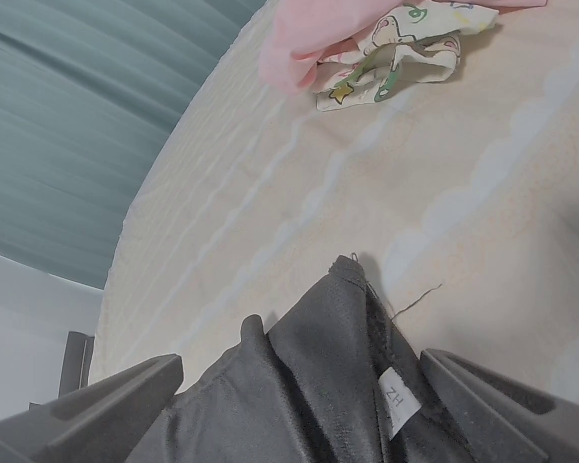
Do you think point (376, 452) or point (237, 377) is closer to the camera?
It's point (376, 452).
Depth reading at point (381, 32)? (Unit: cm)
The depth is 12.1 centimetres.
Can you tell me which is farther away, point (117, 288) or point (71, 242)?
It's point (71, 242).
I need to know: is point (241, 341) nearer the camera than point (148, 275) is?
Yes
If I drew a straight line from point (117, 288) to point (148, 275), how long would it be? (Unit: cm)
Roughly 42.7 centimetres in a straight line.
